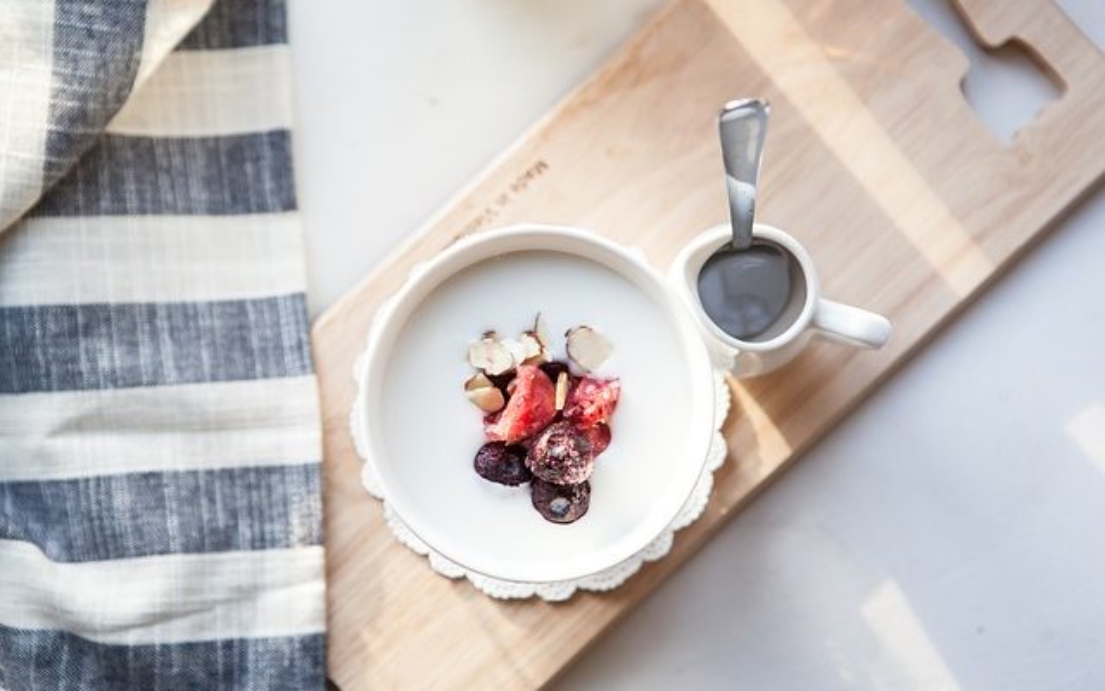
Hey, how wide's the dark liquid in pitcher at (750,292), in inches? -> That'd be about 1.7 in.
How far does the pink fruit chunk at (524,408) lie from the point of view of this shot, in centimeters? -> It's 83.3 cm away.
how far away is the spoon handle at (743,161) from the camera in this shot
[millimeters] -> That's 826 mm.
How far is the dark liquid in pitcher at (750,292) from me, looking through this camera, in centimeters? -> 86.0 cm.
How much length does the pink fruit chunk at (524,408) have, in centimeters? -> I'd guess 3.2 cm.
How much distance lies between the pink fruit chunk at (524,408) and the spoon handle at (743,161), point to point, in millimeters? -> 129 mm
